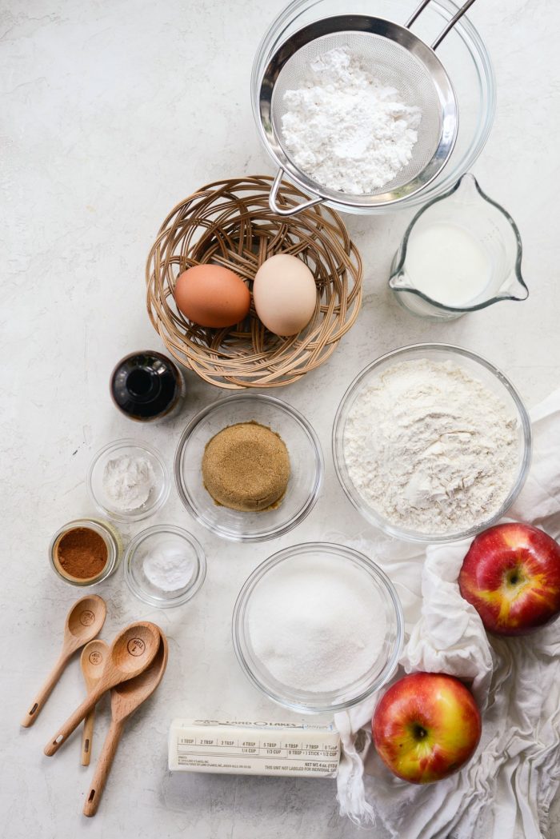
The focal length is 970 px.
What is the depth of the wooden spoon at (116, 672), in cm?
69.7
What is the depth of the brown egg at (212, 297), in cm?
65.1
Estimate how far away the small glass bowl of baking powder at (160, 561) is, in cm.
70.3
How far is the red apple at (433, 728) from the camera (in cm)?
64.6
